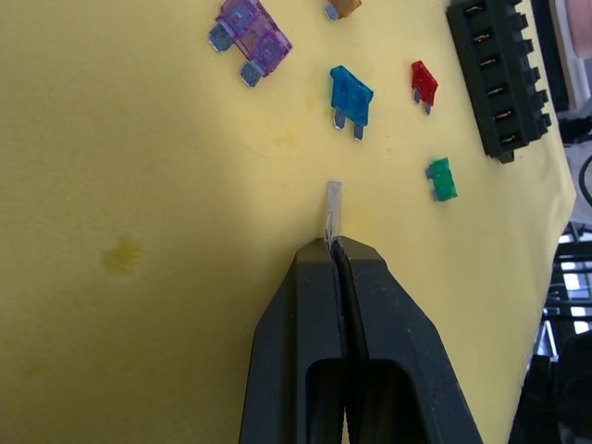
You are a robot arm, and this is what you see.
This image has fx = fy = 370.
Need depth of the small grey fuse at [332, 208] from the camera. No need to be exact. 11cm
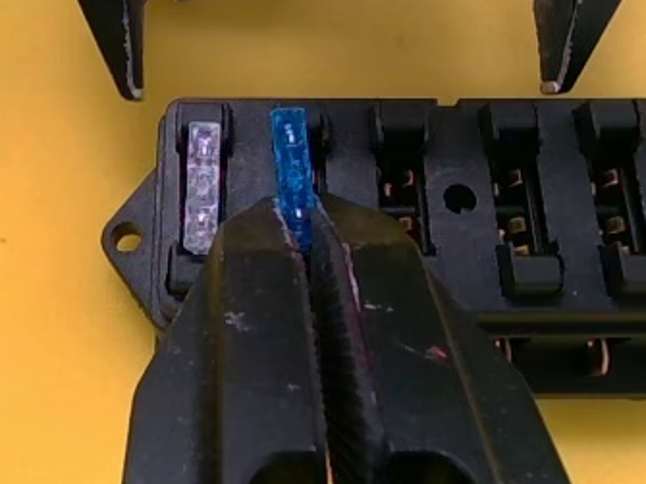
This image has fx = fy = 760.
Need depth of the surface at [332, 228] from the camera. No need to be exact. 9cm
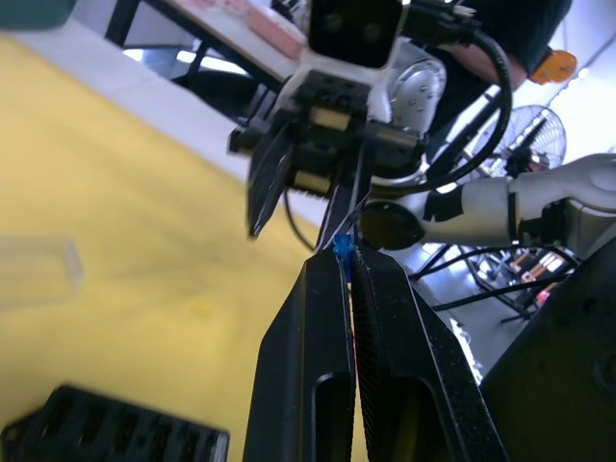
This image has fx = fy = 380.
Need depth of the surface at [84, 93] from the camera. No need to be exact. 43cm
